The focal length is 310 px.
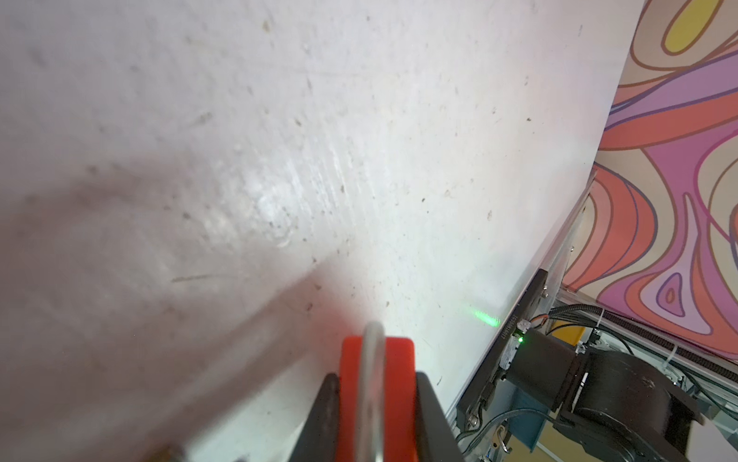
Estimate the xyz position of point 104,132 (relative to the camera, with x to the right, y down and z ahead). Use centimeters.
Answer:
(-4.0, -1.4, 4.7)

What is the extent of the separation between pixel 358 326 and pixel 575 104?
0.243m

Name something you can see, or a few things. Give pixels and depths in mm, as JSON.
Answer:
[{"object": "red padlock", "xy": [399, 378], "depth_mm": 85}]

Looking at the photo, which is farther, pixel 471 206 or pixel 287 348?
pixel 471 206

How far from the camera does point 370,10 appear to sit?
72 mm

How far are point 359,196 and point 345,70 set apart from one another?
0.110ft

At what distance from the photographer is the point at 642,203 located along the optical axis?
0.473 m

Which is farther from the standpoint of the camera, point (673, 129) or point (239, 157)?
point (673, 129)

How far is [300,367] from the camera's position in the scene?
4.11 inches

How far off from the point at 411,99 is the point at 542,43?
108mm

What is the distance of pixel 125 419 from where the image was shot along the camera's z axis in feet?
0.219

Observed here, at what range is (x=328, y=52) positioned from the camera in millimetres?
68

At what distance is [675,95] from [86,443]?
1.871ft

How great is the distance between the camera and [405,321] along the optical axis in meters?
0.152

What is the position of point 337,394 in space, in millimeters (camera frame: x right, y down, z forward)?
(-8, 40, 84)

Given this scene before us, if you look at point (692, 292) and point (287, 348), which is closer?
point (287, 348)

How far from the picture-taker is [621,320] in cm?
60.6

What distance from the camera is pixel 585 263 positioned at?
1.975 feet
